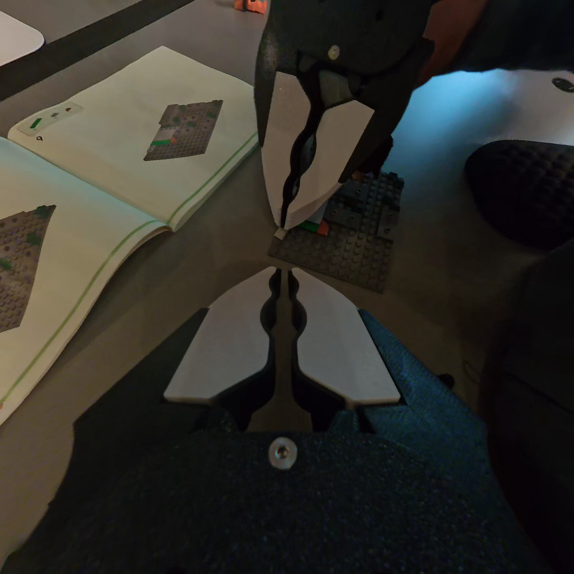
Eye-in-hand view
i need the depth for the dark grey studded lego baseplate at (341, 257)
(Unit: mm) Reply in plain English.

The distance between the lens and the dark grey studded lego baseplate at (341, 257) is 199 millimetres.

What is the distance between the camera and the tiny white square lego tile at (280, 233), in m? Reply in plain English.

From where the picture was taken, the tiny white square lego tile at (280, 233) is about 0.199 metres away.

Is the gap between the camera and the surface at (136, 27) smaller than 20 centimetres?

no

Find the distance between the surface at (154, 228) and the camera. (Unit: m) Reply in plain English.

The surface at (154, 228) sits 0.173 metres from the camera.

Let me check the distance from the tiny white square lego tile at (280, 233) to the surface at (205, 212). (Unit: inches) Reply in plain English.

The distance of the tiny white square lego tile at (280, 233) from the surface at (205, 212) is about 2.7 inches.

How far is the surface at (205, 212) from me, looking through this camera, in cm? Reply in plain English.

From the lens, the surface at (205, 212) is about 20.6 centimetres away.

